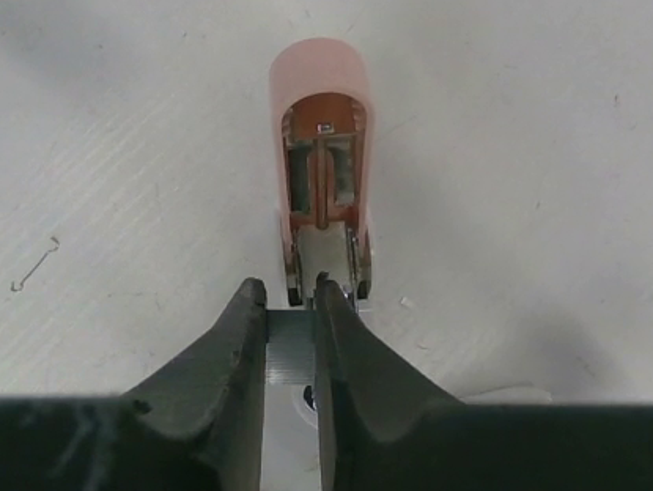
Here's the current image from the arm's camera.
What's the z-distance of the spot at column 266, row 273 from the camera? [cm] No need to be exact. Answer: Approx. 19 centimeters.
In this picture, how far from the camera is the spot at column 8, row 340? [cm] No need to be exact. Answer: Approx. 18 centimeters.
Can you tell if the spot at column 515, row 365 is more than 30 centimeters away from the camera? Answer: No.
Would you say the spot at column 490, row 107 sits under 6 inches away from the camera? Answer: No.
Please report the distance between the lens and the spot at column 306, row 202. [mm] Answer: Approx. 156 millimeters.
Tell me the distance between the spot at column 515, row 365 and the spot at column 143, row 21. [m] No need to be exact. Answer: Approx. 0.16 meters.
